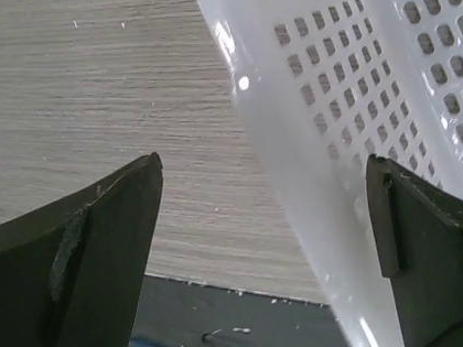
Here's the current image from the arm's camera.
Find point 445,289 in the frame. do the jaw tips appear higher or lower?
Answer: The jaw tips are higher in the frame.
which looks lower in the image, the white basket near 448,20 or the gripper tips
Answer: The gripper tips are lower in the image.
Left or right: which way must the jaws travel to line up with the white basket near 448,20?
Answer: Pretty sure it's right.
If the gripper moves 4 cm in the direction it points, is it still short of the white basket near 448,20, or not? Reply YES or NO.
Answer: YES.
